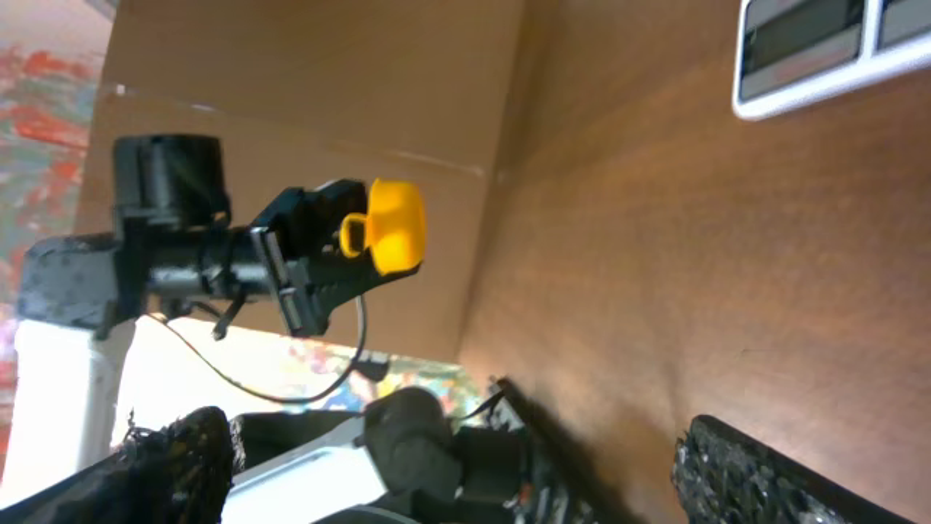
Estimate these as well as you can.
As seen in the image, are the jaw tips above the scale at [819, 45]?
No.
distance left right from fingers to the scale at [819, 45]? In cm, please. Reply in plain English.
Centering the tool tip on the scale at [819, 45] calls for a sideways translation of 15.9 centimeters right.
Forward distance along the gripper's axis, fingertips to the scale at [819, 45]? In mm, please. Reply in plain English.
Along the tool axis, the scale at [819, 45] sits beyond the tool tip by 160 millimeters.
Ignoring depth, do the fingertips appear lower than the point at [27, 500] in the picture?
No.
